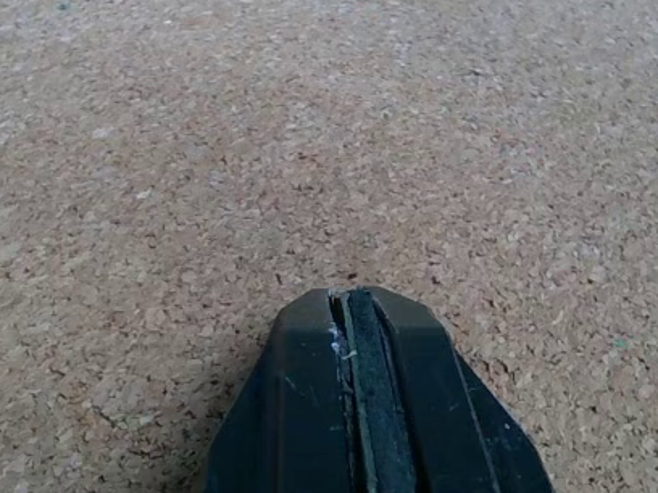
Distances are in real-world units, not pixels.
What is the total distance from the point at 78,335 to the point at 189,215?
0.111ft

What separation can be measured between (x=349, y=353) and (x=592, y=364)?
0.053 meters

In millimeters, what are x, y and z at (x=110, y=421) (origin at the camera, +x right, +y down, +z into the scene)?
(-33, 27, 95)

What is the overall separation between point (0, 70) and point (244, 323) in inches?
4.05

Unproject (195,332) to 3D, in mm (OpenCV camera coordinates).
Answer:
(-23, 15, 108)

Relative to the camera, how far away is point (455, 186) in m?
0.140

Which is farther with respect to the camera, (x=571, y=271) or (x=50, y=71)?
(x=50, y=71)

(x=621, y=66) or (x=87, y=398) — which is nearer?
(x=87, y=398)

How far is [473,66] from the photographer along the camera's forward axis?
0.175m

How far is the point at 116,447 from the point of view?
9.2cm

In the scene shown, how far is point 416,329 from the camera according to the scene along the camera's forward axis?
0.272ft

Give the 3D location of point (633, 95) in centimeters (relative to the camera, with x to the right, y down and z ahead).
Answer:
(7.9, -3.9, 17.1)

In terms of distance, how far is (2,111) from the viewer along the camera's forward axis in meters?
0.146

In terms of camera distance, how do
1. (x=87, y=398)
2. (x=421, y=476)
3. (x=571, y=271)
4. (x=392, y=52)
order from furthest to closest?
(x=392, y=52), (x=571, y=271), (x=87, y=398), (x=421, y=476)

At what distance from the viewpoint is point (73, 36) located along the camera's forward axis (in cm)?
17.1

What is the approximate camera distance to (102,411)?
0.096 m

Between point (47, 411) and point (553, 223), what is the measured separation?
103 mm

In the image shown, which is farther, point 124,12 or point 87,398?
point 124,12

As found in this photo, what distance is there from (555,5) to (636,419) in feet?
0.478

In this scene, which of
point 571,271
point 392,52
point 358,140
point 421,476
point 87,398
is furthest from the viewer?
point 392,52

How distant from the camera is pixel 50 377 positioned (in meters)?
0.099

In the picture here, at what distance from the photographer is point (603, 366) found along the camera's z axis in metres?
0.110

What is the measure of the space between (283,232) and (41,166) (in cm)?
5.5
